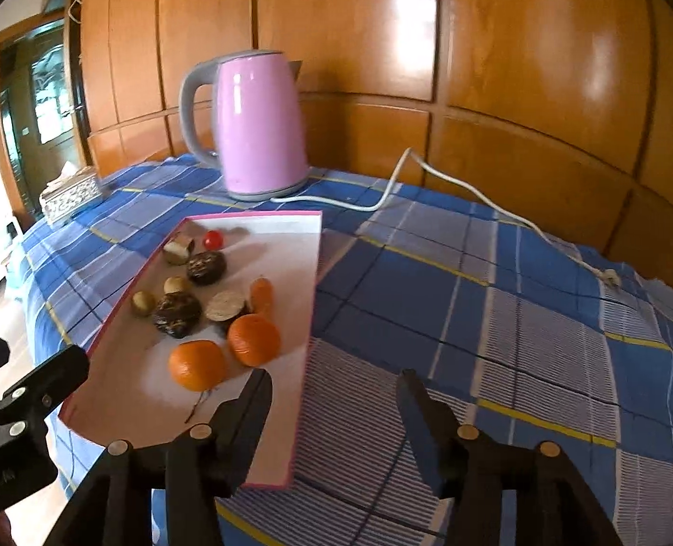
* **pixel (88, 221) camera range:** 0.46 metres
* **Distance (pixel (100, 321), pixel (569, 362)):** 0.49 metres
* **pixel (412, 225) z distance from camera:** 0.39 metres
